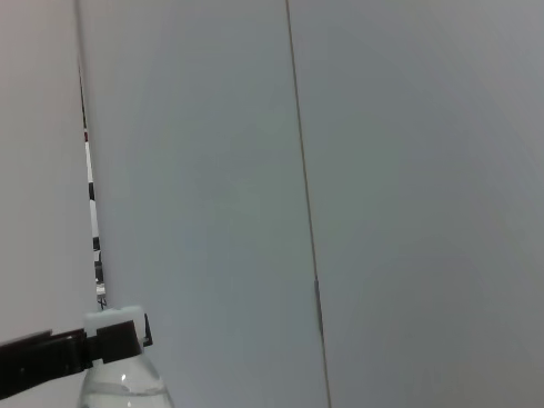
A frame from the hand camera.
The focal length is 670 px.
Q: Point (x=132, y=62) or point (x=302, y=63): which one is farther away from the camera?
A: point (x=132, y=62)
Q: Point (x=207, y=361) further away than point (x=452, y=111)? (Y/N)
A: Y
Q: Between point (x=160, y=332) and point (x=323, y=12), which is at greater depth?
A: point (x=160, y=332)
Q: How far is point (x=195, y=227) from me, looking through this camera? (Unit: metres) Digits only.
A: 0.723
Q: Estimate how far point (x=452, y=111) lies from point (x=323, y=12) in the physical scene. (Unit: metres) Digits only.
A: 0.150
